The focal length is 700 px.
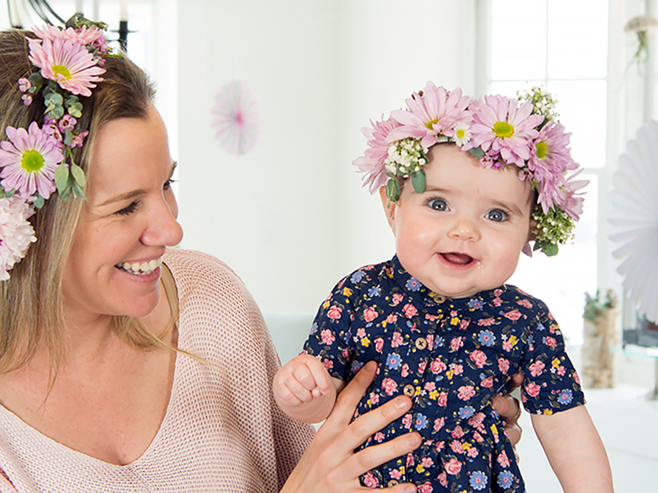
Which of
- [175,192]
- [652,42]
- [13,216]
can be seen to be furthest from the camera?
[175,192]

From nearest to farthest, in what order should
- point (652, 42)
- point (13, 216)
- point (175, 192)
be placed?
point (13, 216) < point (652, 42) < point (175, 192)

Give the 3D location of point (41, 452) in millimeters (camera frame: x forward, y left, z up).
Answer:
(1187, 496, -356)

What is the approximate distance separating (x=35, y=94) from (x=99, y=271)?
1.07 feet

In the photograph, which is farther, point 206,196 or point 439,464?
point 206,196

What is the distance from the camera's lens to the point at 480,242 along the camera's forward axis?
116cm

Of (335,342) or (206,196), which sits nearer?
(335,342)

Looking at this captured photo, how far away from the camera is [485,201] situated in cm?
117

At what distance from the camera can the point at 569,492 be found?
1.24 m

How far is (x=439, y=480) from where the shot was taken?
123 centimetres

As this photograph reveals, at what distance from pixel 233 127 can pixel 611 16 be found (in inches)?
88.8

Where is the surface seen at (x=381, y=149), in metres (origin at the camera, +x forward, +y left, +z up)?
(1.26, -0.09, 0.17)

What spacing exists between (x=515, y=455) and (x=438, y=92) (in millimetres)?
669

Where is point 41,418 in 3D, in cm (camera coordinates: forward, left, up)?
(125, 52, -31)

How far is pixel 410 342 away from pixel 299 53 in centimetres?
373

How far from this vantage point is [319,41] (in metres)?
4.72

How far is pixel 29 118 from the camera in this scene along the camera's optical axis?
117 cm

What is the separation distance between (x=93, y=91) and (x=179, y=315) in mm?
516

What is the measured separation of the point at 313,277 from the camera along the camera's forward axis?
4.91 meters

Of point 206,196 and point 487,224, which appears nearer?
point 487,224

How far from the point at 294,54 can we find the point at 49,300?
12.1ft

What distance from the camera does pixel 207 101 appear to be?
14.6 ft

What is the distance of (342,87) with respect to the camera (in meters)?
4.79
